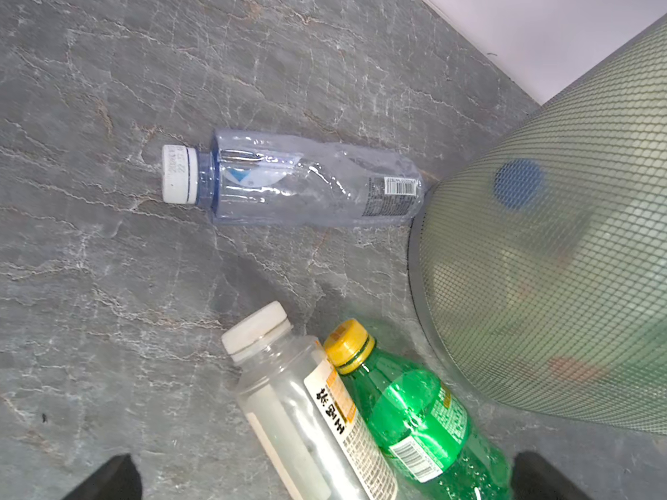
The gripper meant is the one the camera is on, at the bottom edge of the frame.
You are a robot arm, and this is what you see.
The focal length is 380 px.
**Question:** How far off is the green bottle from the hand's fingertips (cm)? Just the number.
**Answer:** 15.5

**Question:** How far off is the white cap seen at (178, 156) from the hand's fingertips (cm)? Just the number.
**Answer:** 18.2

